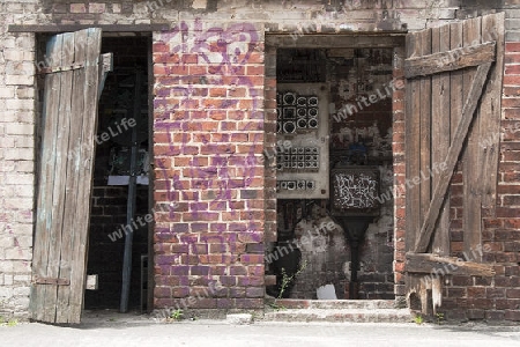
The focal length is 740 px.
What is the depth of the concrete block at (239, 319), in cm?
631.6
